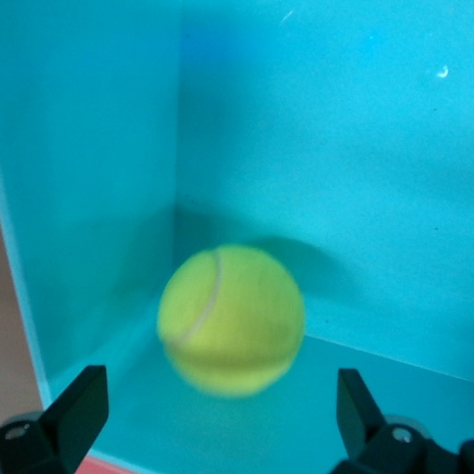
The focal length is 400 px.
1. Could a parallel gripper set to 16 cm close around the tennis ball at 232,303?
Yes
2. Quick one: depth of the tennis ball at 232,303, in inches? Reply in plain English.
The camera sees the tennis ball at 232,303 at a depth of 7 in.
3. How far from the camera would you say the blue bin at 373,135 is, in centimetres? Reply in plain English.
The blue bin at 373,135 sits 17 cm from the camera.
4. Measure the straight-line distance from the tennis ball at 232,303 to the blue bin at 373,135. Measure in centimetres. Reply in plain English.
Taking depth into account, the tennis ball at 232,303 and the blue bin at 373,135 are 9 cm apart.
